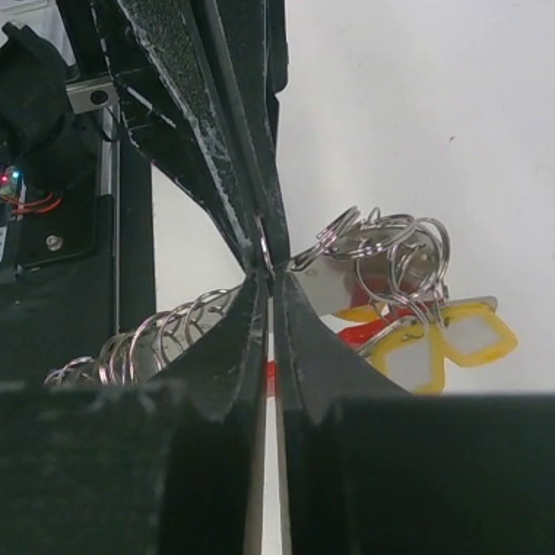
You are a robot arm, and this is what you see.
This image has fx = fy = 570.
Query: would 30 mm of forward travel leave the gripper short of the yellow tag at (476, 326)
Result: No
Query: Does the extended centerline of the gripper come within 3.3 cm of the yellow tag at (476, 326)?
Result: No
